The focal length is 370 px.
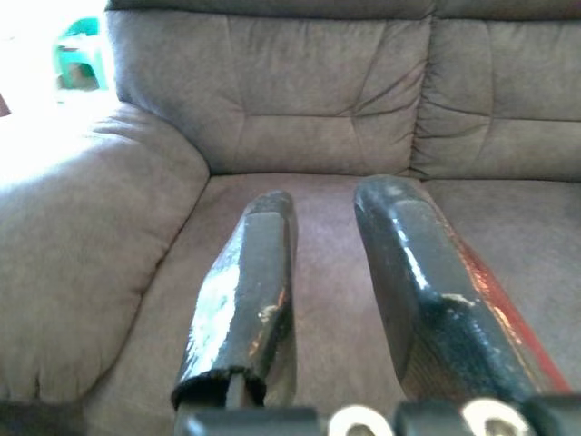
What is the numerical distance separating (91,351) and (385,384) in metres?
0.327

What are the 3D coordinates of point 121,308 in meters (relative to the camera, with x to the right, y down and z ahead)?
(-0.200, 0.116, 0.433)

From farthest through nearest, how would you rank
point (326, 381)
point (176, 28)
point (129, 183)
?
point (176, 28) → point (129, 183) → point (326, 381)

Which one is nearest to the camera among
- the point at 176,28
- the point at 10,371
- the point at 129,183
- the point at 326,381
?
the point at 10,371

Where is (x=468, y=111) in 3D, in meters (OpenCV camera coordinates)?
(0.371, -0.207, 0.742)

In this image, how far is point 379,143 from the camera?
2.491 feet

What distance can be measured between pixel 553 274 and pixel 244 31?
2.196ft

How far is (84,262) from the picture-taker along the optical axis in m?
0.423

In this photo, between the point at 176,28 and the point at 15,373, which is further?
the point at 176,28

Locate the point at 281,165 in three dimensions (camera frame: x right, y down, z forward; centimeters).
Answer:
(-1.4, -9.7, 76.4)

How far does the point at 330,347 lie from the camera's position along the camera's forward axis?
432mm

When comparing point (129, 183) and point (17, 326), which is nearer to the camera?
point (17, 326)

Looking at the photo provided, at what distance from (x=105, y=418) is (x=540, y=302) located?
1.858ft

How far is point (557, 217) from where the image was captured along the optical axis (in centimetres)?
62.6

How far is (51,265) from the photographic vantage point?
0.396 m

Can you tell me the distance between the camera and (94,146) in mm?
587

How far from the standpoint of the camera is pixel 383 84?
734 millimetres

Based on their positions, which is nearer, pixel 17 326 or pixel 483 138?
pixel 17 326

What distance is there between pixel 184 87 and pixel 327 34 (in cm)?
29.9

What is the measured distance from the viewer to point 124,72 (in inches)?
28.60

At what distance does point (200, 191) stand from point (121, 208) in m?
0.218

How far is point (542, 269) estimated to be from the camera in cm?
52.4

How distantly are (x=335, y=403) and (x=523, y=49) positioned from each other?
73.1 centimetres
